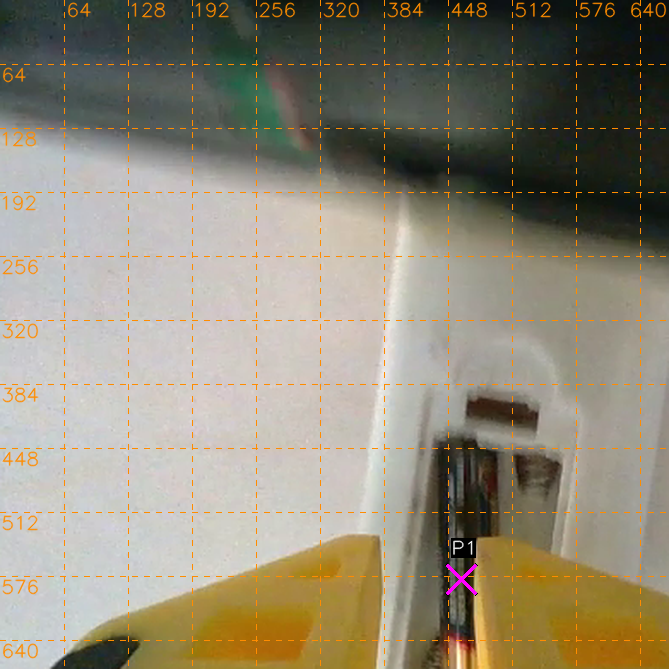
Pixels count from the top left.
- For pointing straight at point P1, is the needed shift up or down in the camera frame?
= down
